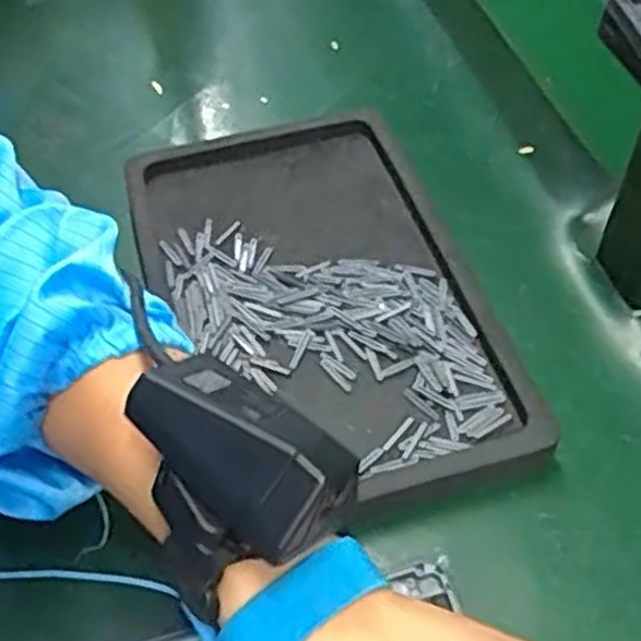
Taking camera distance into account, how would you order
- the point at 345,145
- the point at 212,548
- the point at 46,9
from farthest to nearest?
the point at 46,9, the point at 345,145, the point at 212,548

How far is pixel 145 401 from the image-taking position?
9.64 inches

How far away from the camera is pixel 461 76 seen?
54.5 centimetres

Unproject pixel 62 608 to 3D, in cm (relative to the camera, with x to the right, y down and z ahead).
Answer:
(-10.1, 11.4, 32.9)

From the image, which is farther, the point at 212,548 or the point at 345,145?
the point at 345,145

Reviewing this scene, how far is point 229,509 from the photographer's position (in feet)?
0.744

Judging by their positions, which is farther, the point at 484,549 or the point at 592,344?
the point at 592,344

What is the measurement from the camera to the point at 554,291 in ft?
1.381

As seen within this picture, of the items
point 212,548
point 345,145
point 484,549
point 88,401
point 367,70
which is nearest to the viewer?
point 212,548

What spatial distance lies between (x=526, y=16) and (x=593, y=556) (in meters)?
0.495

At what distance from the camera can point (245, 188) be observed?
46.7cm

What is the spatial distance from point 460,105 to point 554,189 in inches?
3.89

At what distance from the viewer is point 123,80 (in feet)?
1.864

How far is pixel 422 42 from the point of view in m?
0.566

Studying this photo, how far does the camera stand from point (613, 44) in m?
0.572

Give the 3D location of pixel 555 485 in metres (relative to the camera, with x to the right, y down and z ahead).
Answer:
(0.101, 0.071, 0.352)

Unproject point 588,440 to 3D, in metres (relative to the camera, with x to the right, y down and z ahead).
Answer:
(0.119, 0.053, 0.363)

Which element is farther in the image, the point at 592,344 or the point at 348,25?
the point at 348,25

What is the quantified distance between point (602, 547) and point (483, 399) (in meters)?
0.078

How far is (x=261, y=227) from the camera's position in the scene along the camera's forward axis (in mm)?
443

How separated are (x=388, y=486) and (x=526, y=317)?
132mm

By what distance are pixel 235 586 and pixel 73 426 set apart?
0.086 metres

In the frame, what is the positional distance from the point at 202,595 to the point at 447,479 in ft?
0.404
